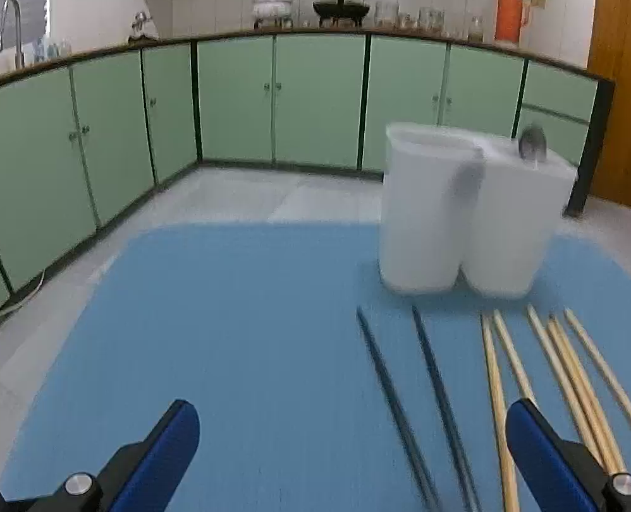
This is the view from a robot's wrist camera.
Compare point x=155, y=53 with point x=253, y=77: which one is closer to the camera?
point x=155, y=53
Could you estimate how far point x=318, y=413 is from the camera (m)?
around 0.21 metres
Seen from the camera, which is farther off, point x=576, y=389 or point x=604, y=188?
point x=604, y=188
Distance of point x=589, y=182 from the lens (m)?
around 1.60 metres
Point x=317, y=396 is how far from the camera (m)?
around 0.22 metres
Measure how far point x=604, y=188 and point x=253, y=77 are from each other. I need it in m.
around 2.27 metres
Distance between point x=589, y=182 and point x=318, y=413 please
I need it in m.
around 2.01 metres
